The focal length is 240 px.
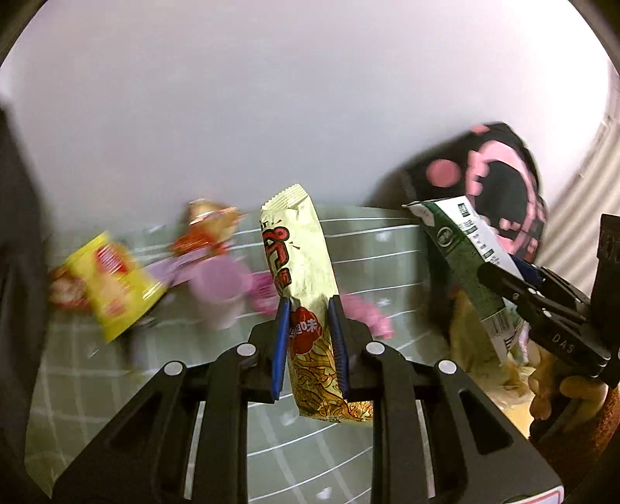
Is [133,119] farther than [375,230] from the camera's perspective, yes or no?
No

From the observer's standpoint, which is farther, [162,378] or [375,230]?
[375,230]

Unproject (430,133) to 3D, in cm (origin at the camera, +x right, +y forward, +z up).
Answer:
(15.2, 24.2, 14.4)

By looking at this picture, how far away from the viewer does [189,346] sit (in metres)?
0.193

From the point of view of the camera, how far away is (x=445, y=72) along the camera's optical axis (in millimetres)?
173

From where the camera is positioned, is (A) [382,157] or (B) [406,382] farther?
(A) [382,157]

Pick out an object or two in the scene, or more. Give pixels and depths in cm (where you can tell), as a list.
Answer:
- pink cup (219, 291): 18.3 cm
- gold snack packet (306, 295): 11.9 cm
- yellow packet (112, 283)
- green checked cloth (116, 372)

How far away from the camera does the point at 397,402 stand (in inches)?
2.08

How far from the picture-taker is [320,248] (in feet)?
0.443

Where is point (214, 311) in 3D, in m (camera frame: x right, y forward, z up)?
(-0.082, 0.192, -0.053)

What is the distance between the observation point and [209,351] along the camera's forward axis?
19.8 centimetres

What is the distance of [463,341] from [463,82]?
13.47 inches

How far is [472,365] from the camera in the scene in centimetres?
24.5

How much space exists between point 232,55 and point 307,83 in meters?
0.071

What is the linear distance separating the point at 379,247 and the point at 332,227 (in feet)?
0.208

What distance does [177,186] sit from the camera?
216mm

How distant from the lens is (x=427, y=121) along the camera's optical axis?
226 mm

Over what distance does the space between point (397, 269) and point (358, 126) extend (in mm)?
182
